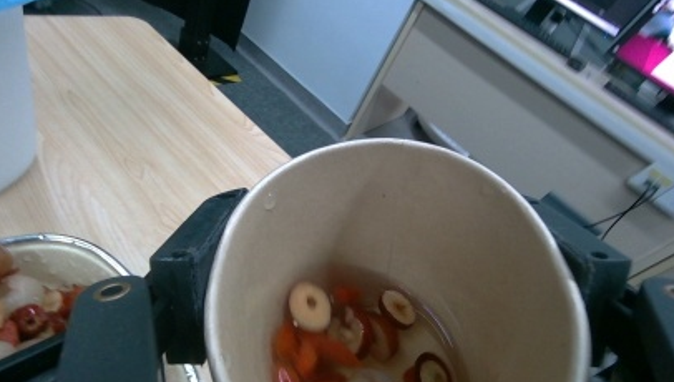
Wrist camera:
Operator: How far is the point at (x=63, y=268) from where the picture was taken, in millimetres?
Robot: approx. 183 millimetres
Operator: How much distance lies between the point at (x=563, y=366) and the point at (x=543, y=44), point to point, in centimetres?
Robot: approx. 159.2 centimetres
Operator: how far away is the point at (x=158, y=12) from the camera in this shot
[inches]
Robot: approx. 68.2 inches
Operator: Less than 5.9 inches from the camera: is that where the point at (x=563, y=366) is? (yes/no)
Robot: yes
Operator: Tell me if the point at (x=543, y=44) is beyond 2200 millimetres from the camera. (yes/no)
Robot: no
